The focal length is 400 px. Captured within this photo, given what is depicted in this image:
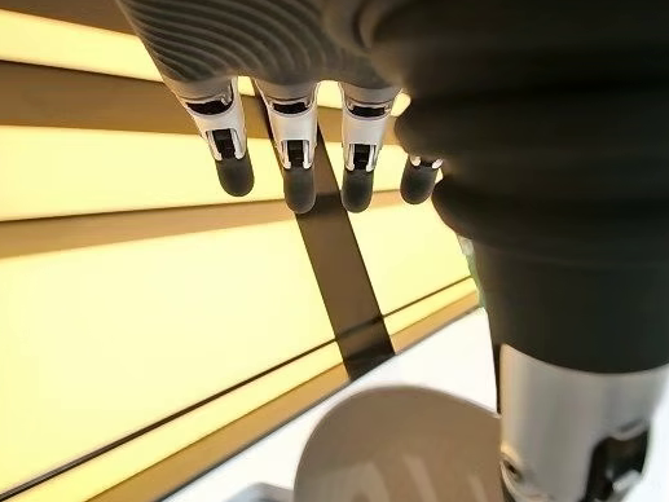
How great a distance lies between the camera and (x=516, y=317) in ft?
0.226

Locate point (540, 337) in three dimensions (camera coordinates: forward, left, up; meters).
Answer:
(0.067, -0.034, -0.014)

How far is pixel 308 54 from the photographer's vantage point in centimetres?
8.5

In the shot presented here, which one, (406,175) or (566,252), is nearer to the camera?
(566,252)

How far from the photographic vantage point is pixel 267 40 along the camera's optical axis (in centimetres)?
8.1

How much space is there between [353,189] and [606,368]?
0.137 meters

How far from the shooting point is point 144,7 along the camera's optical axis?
7.6 cm

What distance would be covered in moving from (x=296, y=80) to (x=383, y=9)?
43 mm

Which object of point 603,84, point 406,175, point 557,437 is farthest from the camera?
point 406,175

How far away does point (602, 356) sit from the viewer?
0.064 m

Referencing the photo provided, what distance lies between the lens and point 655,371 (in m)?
0.065

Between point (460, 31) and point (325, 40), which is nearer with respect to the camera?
point (460, 31)

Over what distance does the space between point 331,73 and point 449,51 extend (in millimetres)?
45

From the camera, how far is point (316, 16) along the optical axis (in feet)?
0.241

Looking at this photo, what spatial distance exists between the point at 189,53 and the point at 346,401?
0.574 feet

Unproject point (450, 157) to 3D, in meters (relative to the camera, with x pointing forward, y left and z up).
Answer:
(0.063, -0.018, 0.014)

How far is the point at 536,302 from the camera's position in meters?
0.065

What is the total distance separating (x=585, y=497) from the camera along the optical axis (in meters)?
0.077

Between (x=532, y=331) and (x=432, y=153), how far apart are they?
34mm

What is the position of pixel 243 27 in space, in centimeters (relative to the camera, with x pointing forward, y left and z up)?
(7.8, 1.7, 4.1)

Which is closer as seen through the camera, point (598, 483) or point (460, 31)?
point (460, 31)

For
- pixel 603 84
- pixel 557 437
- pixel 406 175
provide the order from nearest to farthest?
pixel 603 84
pixel 557 437
pixel 406 175
